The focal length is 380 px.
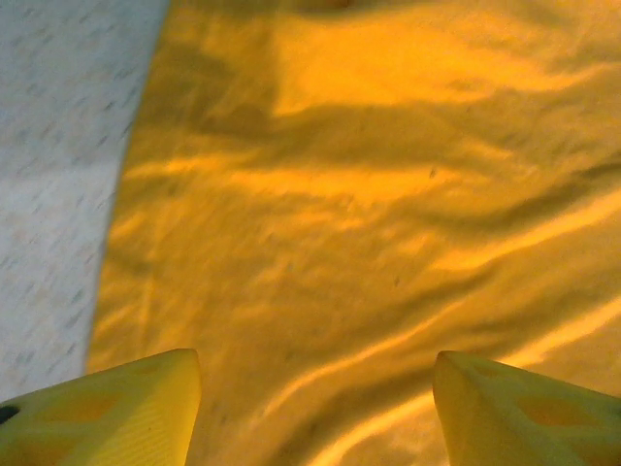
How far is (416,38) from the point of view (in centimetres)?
17.0

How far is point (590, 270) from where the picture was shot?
212mm

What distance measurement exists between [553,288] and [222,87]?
0.20 metres

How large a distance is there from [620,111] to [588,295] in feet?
0.34

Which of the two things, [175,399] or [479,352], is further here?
[479,352]

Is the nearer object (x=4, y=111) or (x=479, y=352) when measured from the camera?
(x=4, y=111)

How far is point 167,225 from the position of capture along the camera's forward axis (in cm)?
15.7

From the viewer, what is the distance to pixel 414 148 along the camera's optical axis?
17.8 centimetres

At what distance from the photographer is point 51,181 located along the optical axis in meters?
0.15

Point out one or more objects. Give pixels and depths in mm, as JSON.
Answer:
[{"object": "yellow shirt", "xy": [368, 215], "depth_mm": 177}]

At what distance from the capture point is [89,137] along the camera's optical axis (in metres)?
0.15

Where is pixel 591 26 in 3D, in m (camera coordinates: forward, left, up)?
(0.196, -0.147, 0.108)

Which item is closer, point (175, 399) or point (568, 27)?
point (175, 399)

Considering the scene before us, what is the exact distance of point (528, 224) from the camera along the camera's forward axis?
0.652ft

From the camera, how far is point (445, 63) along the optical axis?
175 millimetres

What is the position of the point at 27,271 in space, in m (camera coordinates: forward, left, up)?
(0.148, 0.112, -0.015)

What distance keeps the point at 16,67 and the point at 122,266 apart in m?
0.08

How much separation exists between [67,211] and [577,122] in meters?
0.25
